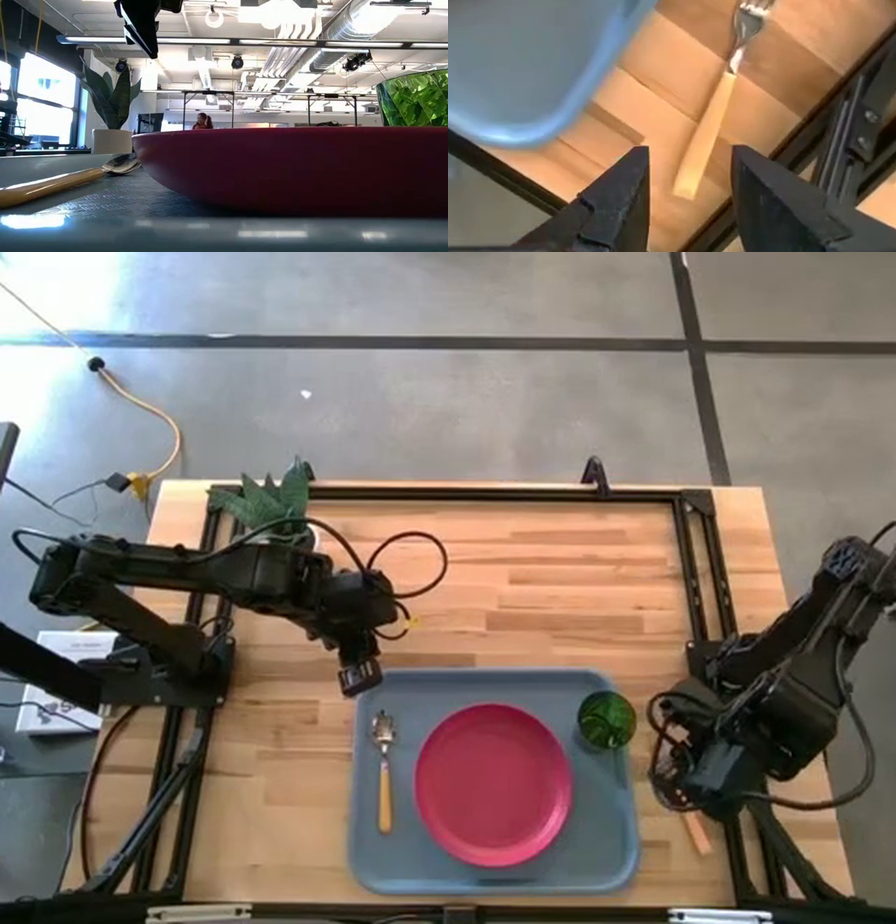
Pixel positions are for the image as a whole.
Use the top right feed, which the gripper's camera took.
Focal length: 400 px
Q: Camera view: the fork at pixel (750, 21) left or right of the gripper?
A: right
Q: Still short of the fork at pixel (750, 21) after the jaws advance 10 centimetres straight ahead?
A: yes
